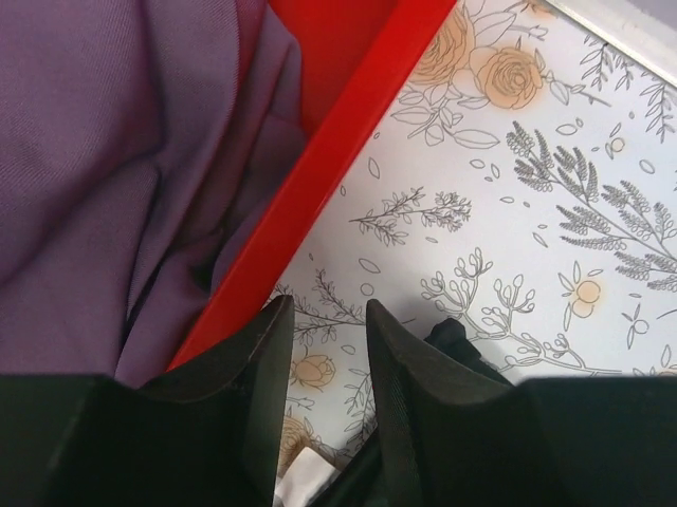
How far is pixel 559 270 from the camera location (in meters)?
0.190

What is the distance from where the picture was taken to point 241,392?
0.072 meters

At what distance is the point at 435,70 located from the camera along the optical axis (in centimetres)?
18.7

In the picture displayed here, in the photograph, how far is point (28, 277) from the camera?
120mm

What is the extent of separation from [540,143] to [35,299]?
203 mm

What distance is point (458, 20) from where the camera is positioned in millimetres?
184

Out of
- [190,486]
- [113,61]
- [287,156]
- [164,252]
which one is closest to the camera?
[190,486]

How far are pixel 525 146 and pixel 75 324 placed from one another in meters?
0.190

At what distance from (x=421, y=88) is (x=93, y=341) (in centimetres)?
16.6

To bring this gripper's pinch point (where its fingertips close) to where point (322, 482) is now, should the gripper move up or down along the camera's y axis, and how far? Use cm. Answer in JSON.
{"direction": "down", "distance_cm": 9.5}

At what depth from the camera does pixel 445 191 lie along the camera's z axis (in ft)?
0.626

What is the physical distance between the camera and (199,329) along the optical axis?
4.86 inches

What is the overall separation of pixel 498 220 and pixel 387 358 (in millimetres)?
123

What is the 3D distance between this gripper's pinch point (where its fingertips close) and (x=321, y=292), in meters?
0.049

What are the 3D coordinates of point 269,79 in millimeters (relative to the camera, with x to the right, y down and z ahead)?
(-24, -71, 165)

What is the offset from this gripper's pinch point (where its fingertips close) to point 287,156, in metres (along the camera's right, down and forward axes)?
(-0.017, -0.061, 0.027)

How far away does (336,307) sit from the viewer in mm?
199

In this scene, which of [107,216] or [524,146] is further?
[524,146]

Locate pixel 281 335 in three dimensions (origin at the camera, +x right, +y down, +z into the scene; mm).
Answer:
(-14, 22, 116)

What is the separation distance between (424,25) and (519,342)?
146 millimetres

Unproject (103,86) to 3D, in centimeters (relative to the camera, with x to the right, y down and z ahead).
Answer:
(-6.1, -4.6, 11.0)

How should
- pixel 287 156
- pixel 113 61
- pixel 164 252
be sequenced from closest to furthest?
pixel 113 61, pixel 164 252, pixel 287 156

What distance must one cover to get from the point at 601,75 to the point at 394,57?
125 millimetres

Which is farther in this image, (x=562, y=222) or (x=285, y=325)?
(x=562, y=222)

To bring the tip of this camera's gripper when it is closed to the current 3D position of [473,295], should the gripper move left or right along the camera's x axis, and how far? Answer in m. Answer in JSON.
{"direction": "right", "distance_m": 0.068}

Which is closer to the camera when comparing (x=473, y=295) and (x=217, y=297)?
(x=217, y=297)

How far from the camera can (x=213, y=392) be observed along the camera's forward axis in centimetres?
6.6
